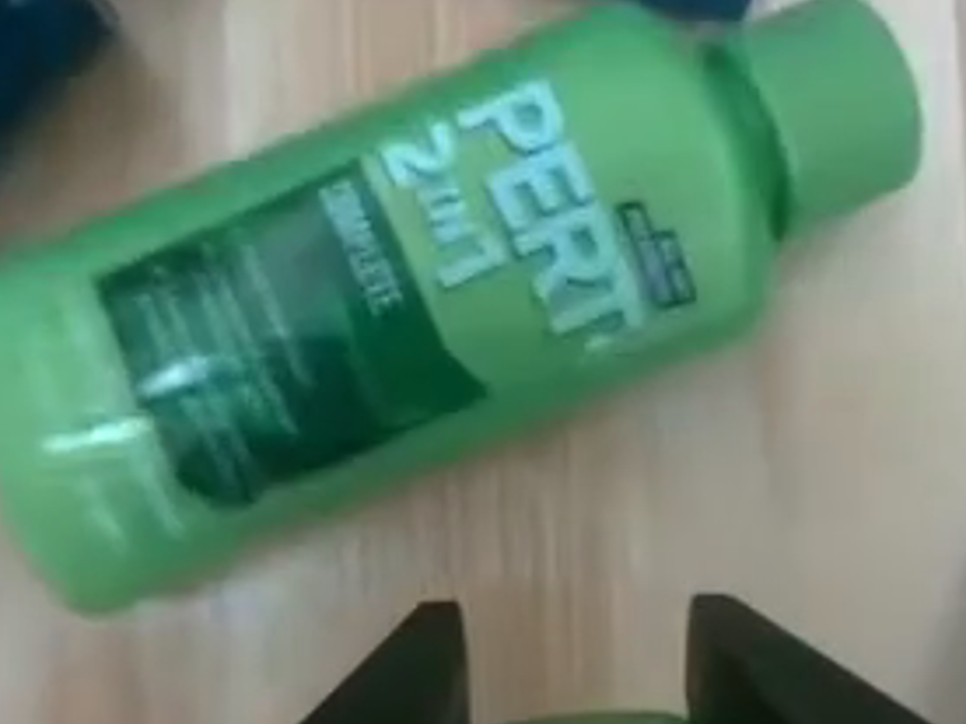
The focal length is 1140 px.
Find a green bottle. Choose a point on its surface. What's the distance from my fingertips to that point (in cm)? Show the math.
Where the fingertips would meet: pixel (585, 636), depth ≈ 11.0 cm
Green bottle: pixel (414, 281), depth ≈ 10.7 cm
Ahead = object depth - fingertip depth = 10.7 - 11.0 = -0.3 cm
Right of the fingertips ≈ -1.6 cm
Down from the fingertips ≈ -3.4 cm
Total distance = sqrt(ahead^2 + right^2 + down^2) = sqrt((-0.3)^2 + (-1.6)^2 + (-3.4)^2) = 3.8 cm
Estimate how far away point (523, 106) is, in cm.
10.9
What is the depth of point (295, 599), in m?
0.13
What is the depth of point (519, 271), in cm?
10.8
